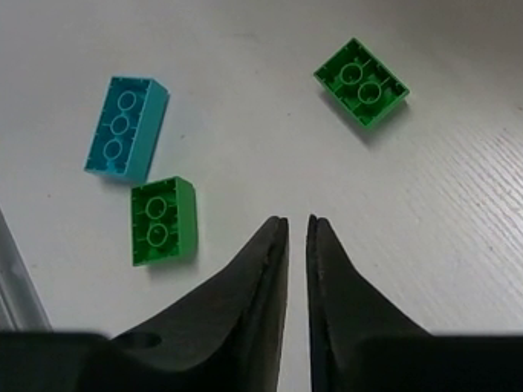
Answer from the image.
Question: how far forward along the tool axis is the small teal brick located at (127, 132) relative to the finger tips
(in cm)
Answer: 16.7

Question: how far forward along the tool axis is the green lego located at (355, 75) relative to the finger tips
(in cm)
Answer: 17.4

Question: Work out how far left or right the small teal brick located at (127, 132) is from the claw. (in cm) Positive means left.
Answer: 11.6

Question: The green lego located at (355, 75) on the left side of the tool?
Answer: nope

